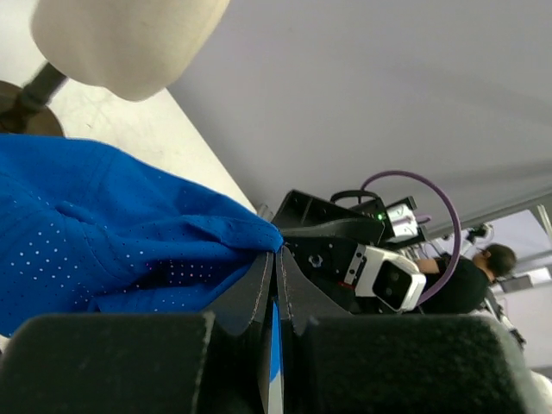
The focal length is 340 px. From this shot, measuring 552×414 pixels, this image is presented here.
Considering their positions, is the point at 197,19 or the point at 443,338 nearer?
the point at 443,338

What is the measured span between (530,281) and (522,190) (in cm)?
278.4

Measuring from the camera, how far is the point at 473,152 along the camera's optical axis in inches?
32.37

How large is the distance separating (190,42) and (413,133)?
65.4 cm

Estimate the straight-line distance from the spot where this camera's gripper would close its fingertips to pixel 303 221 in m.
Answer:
0.18

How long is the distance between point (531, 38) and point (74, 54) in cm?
80.9

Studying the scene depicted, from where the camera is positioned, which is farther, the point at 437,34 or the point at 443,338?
the point at 437,34

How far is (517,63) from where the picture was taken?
27.53 inches

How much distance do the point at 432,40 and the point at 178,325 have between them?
85.6cm

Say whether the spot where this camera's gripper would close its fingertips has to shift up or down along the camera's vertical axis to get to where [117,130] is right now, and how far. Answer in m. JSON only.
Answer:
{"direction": "up", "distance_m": 0.183}

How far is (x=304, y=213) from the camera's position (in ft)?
1.10

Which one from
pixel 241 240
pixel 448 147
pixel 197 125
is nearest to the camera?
pixel 241 240

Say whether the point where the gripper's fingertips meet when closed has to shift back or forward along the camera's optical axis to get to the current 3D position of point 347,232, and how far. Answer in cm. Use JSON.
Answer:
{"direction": "forward", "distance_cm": 17.7}

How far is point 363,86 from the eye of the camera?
809 mm

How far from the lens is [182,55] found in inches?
13.79

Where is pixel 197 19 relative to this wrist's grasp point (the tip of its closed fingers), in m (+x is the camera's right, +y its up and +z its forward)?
(-0.076, 0.203, 0.174)

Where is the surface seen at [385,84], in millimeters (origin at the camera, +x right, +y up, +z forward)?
(253, 302, 793)

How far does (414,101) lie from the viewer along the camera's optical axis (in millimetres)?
796

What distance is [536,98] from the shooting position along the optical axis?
2.385ft

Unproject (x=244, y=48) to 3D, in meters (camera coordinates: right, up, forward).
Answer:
(-0.083, 0.407, 0.838)

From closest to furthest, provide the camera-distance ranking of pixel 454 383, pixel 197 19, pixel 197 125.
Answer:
pixel 454 383 → pixel 197 19 → pixel 197 125

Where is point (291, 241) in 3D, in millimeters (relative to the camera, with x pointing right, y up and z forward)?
(15, -30, 356)

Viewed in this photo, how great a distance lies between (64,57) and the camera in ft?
1.17

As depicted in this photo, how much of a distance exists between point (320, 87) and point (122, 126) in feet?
1.54

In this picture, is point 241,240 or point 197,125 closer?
point 241,240

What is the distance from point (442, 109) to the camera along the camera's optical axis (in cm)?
78.8

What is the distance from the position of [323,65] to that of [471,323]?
0.86 metres
